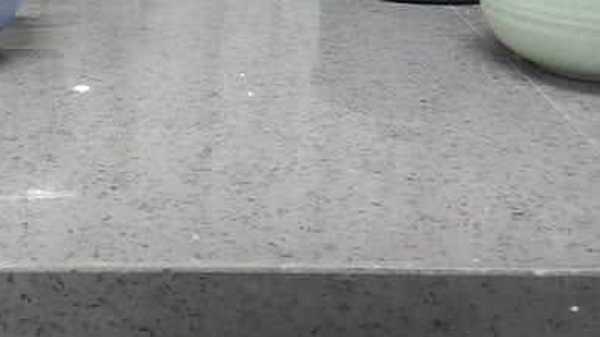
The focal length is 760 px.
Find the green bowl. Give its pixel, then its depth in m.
(585, 9), 0.355 m
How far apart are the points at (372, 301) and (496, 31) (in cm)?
21.3
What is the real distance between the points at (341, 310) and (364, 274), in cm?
1.5
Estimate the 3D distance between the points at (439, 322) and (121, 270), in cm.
10.7
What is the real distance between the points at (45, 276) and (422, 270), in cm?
12.2
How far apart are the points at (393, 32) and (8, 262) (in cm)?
38.3
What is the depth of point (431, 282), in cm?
24.5
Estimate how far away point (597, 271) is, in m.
0.24
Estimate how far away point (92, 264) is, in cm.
24.5
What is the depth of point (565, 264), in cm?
24.4
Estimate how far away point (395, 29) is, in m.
0.55
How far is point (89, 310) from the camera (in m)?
0.25
